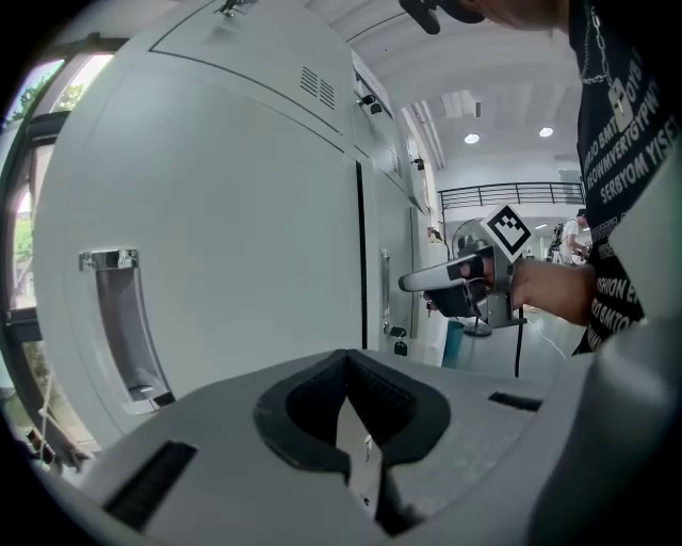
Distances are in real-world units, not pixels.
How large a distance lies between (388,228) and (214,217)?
0.927ft

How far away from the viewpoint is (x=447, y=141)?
4245 millimetres

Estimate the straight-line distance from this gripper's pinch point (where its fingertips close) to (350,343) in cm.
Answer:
12.3

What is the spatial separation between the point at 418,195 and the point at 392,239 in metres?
0.344

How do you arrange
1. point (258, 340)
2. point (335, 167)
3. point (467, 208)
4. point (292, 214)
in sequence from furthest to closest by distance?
point (467, 208) → point (335, 167) → point (292, 214) → point (258, 340)

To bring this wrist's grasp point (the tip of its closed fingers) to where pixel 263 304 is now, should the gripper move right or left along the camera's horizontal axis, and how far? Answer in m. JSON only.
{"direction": "left", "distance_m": 0.074}

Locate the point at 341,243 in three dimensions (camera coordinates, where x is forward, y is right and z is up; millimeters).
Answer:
(204, -1, 37)

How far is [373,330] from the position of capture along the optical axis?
24.3 centimetres

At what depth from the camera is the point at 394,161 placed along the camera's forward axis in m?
0.372

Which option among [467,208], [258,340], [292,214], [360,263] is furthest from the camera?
[467,208]

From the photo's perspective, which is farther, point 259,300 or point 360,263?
point 360,263

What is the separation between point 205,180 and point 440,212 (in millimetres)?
6700

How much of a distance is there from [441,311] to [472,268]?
8.2cm

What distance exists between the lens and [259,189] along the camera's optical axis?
0.391 ft

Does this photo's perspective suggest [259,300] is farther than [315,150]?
No

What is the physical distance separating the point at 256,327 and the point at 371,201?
224mm

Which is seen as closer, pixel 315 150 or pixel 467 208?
pixel 315 150

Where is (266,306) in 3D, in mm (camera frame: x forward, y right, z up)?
(129, -64, -29)

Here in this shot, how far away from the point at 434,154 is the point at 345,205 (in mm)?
6800

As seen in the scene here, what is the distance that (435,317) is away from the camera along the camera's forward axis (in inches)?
28.71

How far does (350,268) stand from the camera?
0.218 m

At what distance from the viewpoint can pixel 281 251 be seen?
0.139 metres

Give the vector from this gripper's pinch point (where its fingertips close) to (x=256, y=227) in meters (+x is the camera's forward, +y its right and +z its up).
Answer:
(0.010, -0.078, 0.090)

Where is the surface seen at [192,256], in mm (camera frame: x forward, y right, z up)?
(84, -100, 10)

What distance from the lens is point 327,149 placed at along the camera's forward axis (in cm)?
17.9

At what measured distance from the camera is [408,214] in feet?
1.446

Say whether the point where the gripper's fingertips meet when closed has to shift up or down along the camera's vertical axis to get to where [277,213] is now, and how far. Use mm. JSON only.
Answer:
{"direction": "up", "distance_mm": 106}
